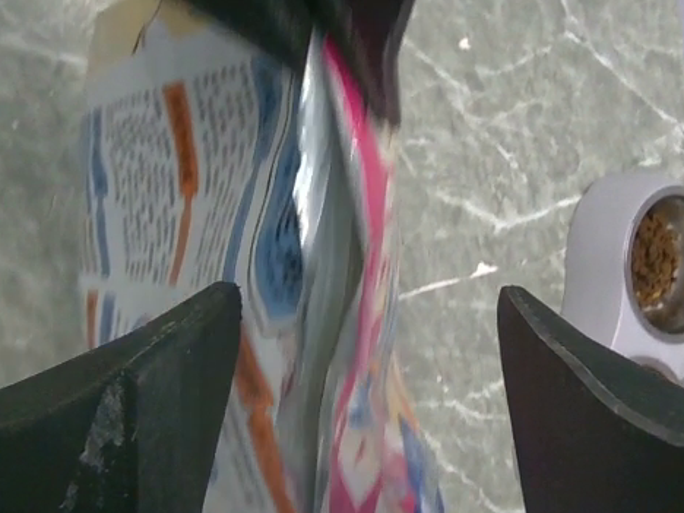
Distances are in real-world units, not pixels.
dist the spot at pixel (155,54) to the spot at pixel (238,348)? No need to be exact.

About 114mm.

Give me the range from the camera to the spot at pixel (332,199). No need to be exact.

Around 134mm.

what is distance of the spot at pixel (624,348) to the camera
No need to be exact.

It's about 494mm away.

What's the distance from my viewpoint to the spot at pixel (531,288)? No need to be exact.

518mm or so.

Not the pixel distance, the real one: how far is the spot at pixel (531,288) from the spot at pixel (342,174)? No need to be exact.

Looks like 420mm.

For the log: distance between the spot at pixel (332,199) and the spot at pixel (607,88)? No need to be exact.

Around 499mm, point to point.

What's the z-distance of the spot at pixel (238,348) from the camera? No need to be exact.

Its depth is about 164mm.

